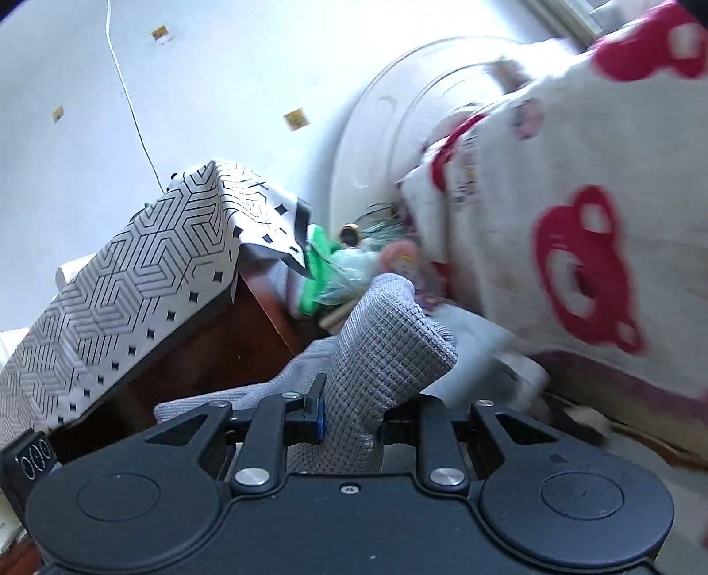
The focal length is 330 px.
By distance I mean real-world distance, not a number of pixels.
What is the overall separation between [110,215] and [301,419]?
1.32m

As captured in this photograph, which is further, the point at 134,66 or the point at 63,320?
the point at 134,66

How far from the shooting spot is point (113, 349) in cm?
47.5

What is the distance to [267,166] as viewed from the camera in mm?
1103

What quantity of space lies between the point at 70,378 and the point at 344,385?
0.66m

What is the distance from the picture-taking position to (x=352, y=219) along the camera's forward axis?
44.13 inches

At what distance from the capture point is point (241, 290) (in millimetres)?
567

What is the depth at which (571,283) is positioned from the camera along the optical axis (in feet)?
1.40

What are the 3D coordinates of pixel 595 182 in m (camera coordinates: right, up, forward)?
(0.315, 0.160, 0.315)

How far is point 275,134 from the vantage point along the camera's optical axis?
108.3 centimetres

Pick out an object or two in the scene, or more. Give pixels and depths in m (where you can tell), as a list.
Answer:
- pale wall (177,67): 0.917 m
- patterned cloth (124,283): 0.464 m
- dark furniture (199,354): 0.571 m
- grey garment (381,354)
- bear quilt (575,221): 0.372 m

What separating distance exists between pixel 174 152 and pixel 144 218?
769mm

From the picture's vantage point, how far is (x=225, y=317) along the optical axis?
1.868 ft

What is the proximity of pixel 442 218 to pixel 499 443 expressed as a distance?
0.73 m

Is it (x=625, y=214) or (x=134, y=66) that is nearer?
(x=625, y=214)

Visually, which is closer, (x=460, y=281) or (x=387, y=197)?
(x=460, y=281)

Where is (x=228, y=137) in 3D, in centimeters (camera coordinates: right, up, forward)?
(-44.2, 62.9, 104.8)

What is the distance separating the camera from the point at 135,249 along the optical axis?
0.46 m
